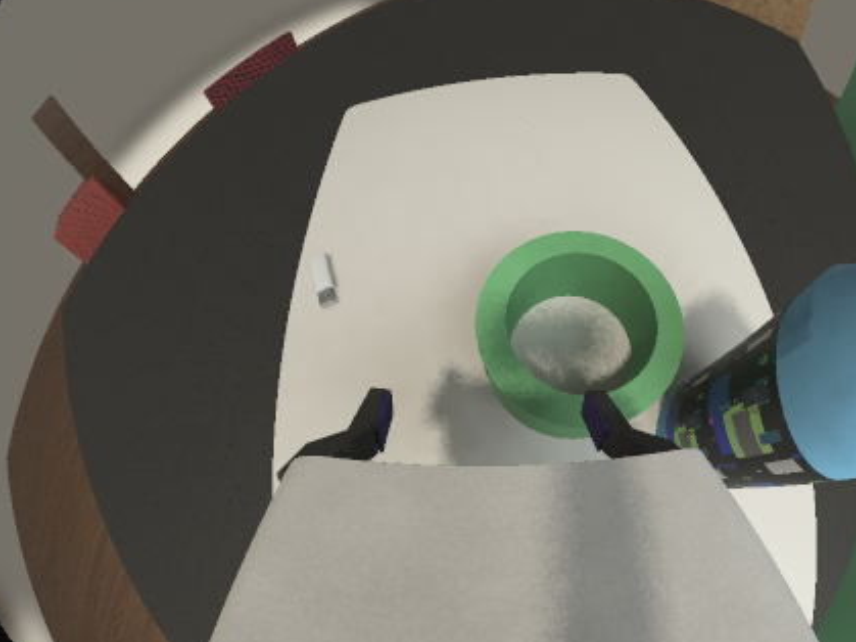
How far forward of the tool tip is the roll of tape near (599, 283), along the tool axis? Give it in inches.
roughly 3.7 in
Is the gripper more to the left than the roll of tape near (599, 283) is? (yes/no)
yes
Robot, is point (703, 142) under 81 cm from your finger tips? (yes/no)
yes
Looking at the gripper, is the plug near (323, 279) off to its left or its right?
left
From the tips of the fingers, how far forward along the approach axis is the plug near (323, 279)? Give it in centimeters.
roughly 14.2 cm
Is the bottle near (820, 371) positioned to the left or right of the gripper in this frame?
right
